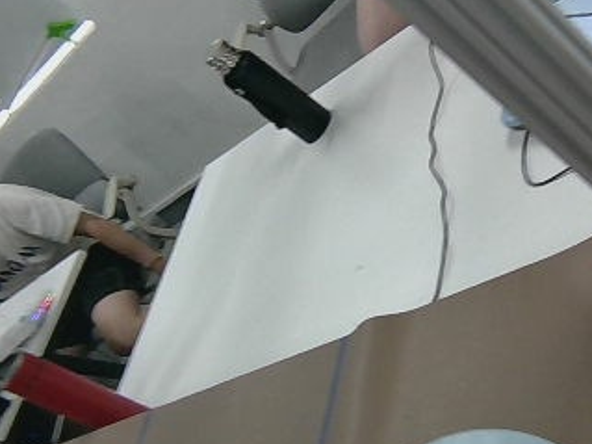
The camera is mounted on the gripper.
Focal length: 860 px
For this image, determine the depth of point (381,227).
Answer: 3.8 feet.
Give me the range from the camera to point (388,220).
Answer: 3.8 feet.
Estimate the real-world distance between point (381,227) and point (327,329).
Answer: 0.5 feet.
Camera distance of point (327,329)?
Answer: 3.7 feet.
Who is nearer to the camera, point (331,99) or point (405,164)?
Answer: Point (405,164).
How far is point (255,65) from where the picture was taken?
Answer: 4.6 feet.
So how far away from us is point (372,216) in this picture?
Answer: 4.0 feet.
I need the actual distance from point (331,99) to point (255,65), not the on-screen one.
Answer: 0.6 feet.
